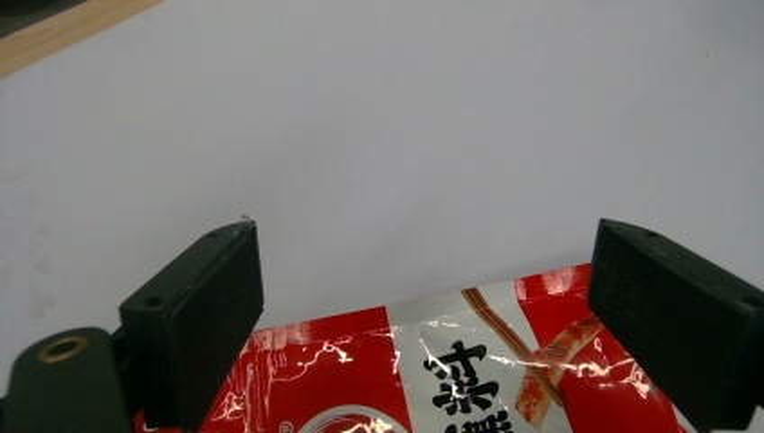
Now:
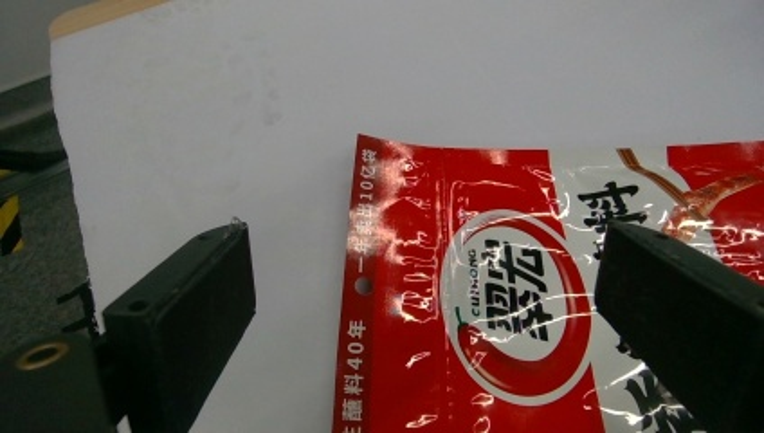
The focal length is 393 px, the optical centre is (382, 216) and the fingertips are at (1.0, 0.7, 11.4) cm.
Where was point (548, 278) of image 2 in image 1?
out of view
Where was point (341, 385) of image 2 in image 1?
out of view
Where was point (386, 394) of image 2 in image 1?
out of view
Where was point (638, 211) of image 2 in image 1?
[489, 381]
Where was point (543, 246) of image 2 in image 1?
out of view
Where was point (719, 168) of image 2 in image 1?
[567, 308]
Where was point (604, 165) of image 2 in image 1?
[449, 315]
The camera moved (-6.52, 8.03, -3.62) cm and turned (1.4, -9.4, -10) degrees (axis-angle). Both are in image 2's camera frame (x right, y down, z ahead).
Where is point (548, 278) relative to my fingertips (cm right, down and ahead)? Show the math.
Match in image 1: out of view, so can't triangulate
Depth ~ 17.3 cm
Right of the camera = (x - centre x) * depth / focal length = (548 - 382) * 17.3 / 393 = 7.3 cm
Down from the camera = (y - centre y) * depth / focal length = (278 - 216) * 17.3 / 393 = 2.7 cm
Offset = (right, down, depth) - fingertips = (7.3, 2.7, 17.3) - (1.0, 0.7, 11.4) = (6.3, 2.0, 5.9) cm
Between the fingers? no
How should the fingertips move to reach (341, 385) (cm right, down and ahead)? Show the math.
Match in image 1: out of view, so can't triangulate
Depth ~ 15.1 cm
Right of the camera = (x - centre x) * depth / focal length = (341 - 382) * 15.1 / 393 = -1.6 cm
Down from the camera = (y - centre y) * depth / focal length = (385 - 216) * 15.1 / 393 = 6.5 cm
Offset = (right, down, depth) - fingertips = (-1.6, 6.5, 15.1) - (1.0, 0.7, 11.4) = (-2.6, 5.8, 3.7) cm
Between the fingers? no
